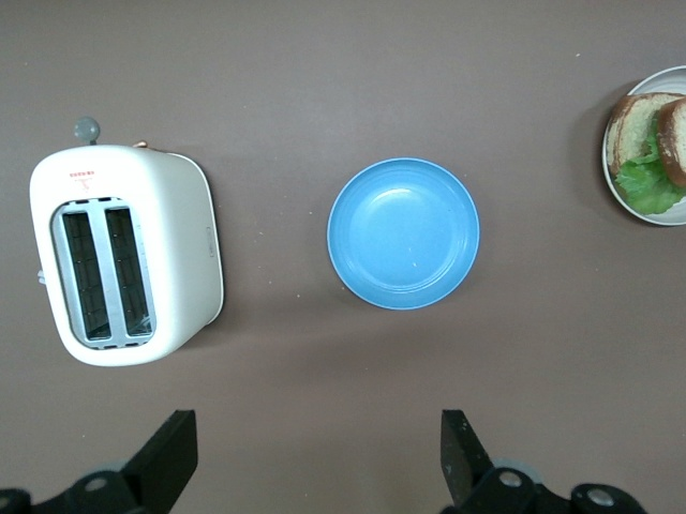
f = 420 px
Q1. What's the depth to point <437, 326>?
A. 58.5 centimeters
B. 34.3 centimeters
A1. A. 58.5 centimeters

Q2. Could you estimate how far point <292, 116> is from the camera?
A. 124.9 centimeters
B. 53.9 centimeters
C. 35.4 centimeters
D. 82.1 centimeters
A2. B. 53.9 centimeters

Q3. Tell me how far into the scene point <573, 131> sits, measured from the camera.
A. 54.7 centimeters
B. 27.4 centimeters
C. 109.1 centimeters
A3. A. 54.7 centimeters

Q4. Now find how far point <573, 131> is from point <292, 116>.
A. 37.3 centimeters
B. 21.6 centimeters
A4. A. 37.3 centimeters

Q5. Using depth, how far is point <437, 326> from point <361, 74>?
A. 53.7 centimeters
B. 35.3 centimeters
A5. B. 35.3 centimeters

Q6. How far does the camera sit from point <361, 74>?
A. 26.2 centimeters
B. 108.1 centimeters
C. 53.2 centimeters
D. 219.7 centimeters
A6. C. 53.2 centimeters

